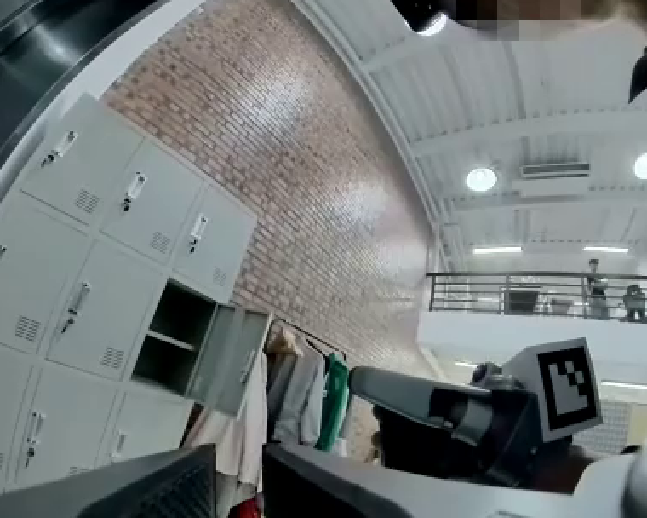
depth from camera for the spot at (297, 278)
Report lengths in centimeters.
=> 214.1 cm
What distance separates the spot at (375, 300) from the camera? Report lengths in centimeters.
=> 347.4 cm
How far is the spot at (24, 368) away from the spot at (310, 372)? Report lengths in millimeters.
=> 1445 mm
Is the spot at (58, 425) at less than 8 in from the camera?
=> no
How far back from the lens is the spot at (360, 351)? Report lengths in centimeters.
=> 306.2 cm
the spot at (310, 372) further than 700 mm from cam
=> yes
